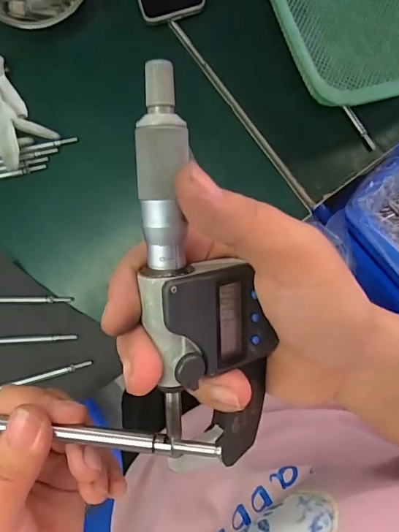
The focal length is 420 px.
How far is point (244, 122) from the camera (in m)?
0.478
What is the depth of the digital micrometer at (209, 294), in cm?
15.9
